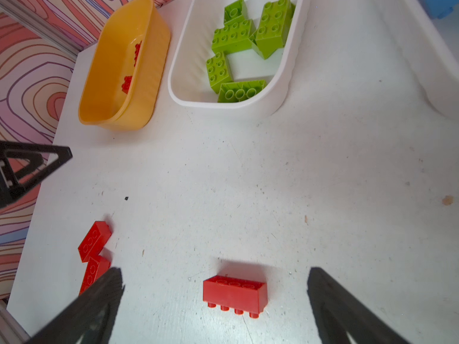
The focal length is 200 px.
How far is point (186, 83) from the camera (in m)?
0.304
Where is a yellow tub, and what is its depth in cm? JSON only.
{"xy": [109, 108], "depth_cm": 45.0}
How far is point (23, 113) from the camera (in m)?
0.582
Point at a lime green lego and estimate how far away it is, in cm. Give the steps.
Position in the image: (216, 64)
Edge pixels: (208, 75), (229, 69)
Size in the image = sqrt((229 - 208)^2 + (75 - 69)^2) = 22 px
Real size ≈ 3.4 cm
Depth = focal length * real size / size in the image = 200 * 3.4 / 22 = 30.9 cm
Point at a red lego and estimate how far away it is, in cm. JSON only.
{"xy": [91, 246], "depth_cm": 35.7}
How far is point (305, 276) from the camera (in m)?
0.203
